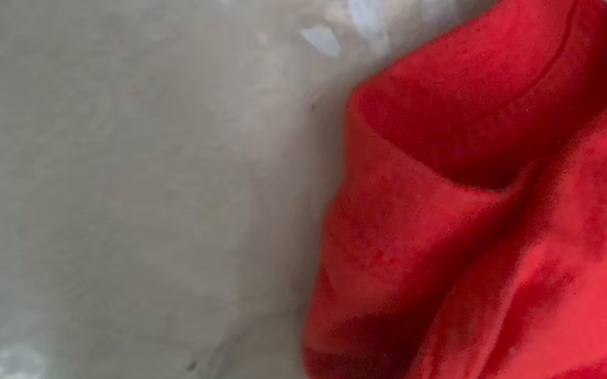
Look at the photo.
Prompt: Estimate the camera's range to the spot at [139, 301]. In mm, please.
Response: 97 mm

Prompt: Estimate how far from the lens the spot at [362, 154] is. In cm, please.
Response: 9.5 cm

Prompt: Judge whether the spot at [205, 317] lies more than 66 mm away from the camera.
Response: Yep

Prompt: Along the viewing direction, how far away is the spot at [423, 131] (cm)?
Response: 9.8 cm

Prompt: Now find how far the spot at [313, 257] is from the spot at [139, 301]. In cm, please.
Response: 3.3 cm

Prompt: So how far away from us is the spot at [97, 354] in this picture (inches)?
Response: 3.8 in

